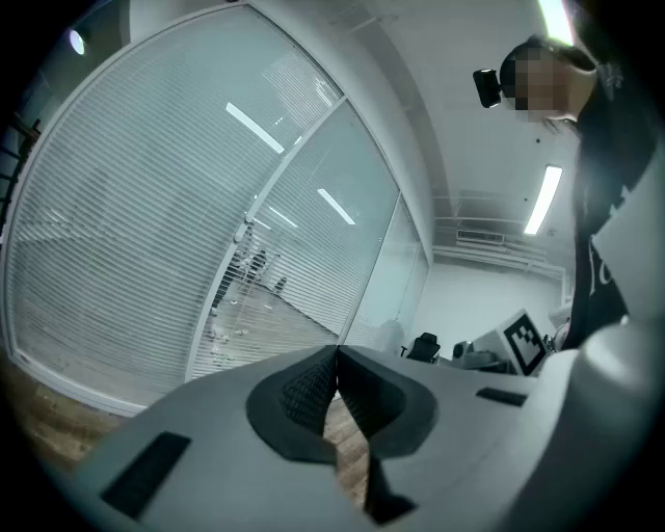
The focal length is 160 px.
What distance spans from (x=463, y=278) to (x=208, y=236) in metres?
4.501

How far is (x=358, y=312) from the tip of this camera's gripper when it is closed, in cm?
145.6

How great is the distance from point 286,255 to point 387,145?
1.553m

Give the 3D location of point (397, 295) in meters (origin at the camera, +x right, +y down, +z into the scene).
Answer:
(0.931, 0.441, 2.205)

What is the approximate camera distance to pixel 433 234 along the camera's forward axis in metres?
3.404

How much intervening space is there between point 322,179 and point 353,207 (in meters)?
0.363

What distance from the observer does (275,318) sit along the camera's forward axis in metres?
0.872

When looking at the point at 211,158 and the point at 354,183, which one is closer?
the point at 211,158

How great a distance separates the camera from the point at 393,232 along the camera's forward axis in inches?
69.82

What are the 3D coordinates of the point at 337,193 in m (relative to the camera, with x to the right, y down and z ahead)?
(0.019, -0.515, 1.058)

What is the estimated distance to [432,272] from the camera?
3.613 meters

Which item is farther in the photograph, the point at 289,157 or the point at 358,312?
the point at 358,312

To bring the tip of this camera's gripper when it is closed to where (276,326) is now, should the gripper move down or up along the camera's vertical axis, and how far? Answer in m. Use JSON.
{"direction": "down", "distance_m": 0.317}

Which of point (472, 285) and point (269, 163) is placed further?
point (472, 285)

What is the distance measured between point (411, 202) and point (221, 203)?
2.259 m

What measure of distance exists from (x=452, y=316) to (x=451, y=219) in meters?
2.239

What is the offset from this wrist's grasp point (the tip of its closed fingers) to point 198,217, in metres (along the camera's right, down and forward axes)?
(-0.583, -0.259, 0.419)

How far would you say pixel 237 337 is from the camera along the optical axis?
0.714m

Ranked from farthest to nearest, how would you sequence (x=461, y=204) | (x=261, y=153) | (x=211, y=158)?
(x=461, y=204) > (x=261, y=153) > (x=211, y=158)

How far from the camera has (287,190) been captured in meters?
0.796

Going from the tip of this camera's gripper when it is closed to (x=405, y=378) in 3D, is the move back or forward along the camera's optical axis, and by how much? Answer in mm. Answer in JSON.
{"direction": "back", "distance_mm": 51}

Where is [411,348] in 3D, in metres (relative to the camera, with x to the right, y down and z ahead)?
(1.788, 1.914, 3.160)

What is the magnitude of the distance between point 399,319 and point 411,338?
1.311 meters

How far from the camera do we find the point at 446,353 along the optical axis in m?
2.722

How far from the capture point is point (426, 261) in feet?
10.829

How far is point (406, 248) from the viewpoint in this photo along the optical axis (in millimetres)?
2185

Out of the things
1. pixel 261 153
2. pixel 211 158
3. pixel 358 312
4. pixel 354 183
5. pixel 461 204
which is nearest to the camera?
pixel 211 158
